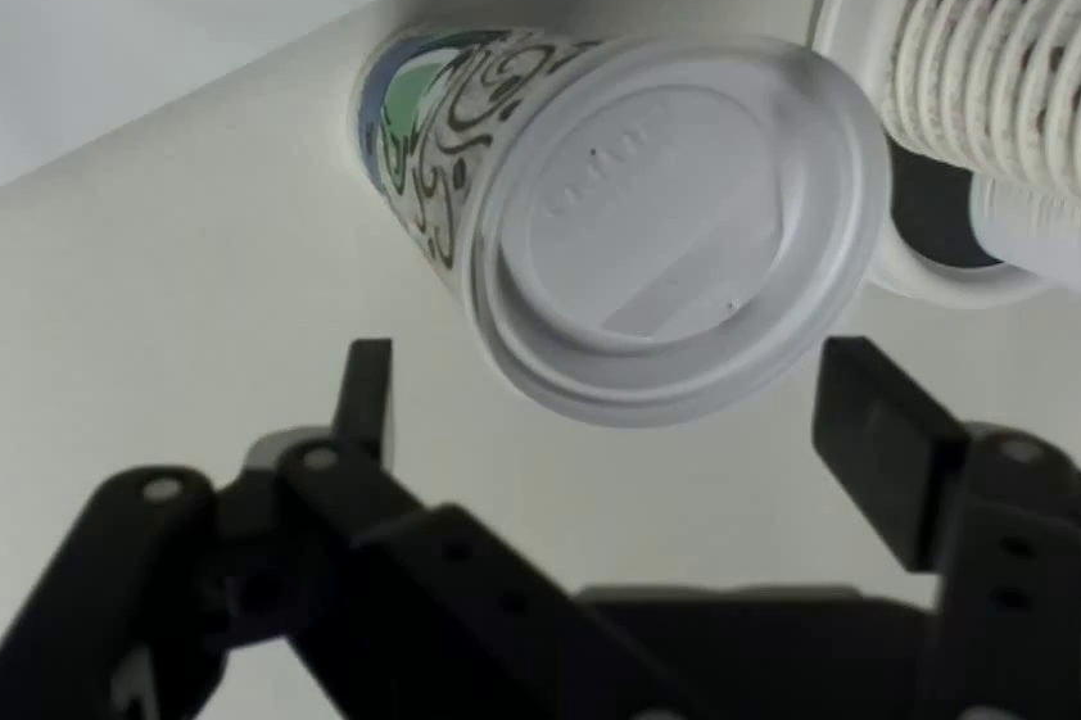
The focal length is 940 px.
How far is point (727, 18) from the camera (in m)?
0.333
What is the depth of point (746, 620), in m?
0.093
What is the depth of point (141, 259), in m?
0.279
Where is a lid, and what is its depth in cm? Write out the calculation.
Position in the image: (684, 204)
Opposite edges: (478, 233), (880, 233)
Span in pixels = 880 − 478 = 402 px
Real span ≈ 8.7 cm
Depth = focal length × real span ÷ span in pixels = 940 × 8.7 ÷ 402 = 20.3 cm
